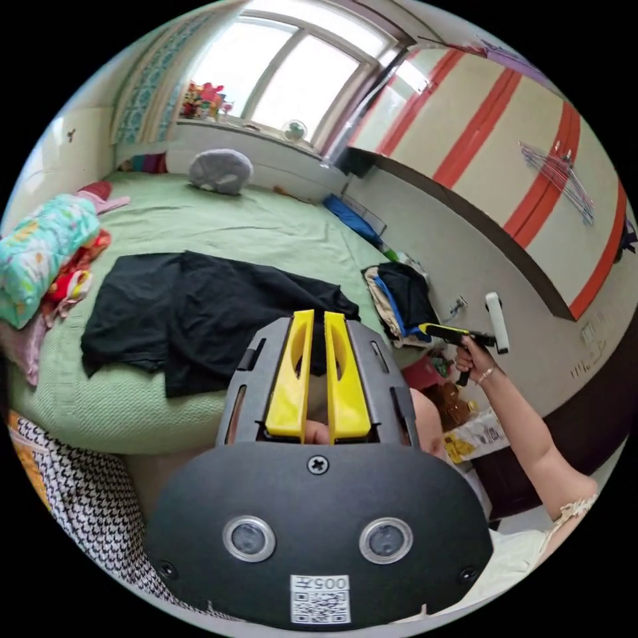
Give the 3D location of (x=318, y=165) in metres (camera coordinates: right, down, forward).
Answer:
(-0.033, -1.604, 1.494)

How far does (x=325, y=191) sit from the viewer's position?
178.3 cm

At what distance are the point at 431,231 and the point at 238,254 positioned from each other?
1.479m

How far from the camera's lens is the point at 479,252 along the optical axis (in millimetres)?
1017

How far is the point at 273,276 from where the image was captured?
0.598 m

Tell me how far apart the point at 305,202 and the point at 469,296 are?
5.558 ft

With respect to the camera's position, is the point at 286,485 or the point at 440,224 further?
the point at 440,224

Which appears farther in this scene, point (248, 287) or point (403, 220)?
point (403, 220)

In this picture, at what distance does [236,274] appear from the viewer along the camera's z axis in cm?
56.5

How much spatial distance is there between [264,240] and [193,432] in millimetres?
806

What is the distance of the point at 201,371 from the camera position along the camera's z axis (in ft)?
1.183

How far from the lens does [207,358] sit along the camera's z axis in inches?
14.80

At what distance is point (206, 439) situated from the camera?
1.090 ft

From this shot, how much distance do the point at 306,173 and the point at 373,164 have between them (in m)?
0.683

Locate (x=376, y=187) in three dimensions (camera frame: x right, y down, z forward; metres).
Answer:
(0.568, -1.394, 1.575)

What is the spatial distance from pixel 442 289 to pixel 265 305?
55.33 inches

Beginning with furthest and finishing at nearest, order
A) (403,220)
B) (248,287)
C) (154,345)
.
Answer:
1. (403,220)
2. (248,287)
3. (154,345)

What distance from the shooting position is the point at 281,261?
0.754 metres

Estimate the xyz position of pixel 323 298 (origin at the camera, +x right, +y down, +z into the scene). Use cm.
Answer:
(1.0, -8.9, 66.6)

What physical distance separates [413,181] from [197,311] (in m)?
1.658

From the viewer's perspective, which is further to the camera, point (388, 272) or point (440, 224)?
point (440, 224)

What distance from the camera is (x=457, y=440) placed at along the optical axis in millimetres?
1084

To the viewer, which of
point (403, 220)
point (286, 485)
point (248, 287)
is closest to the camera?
point (286, 485)
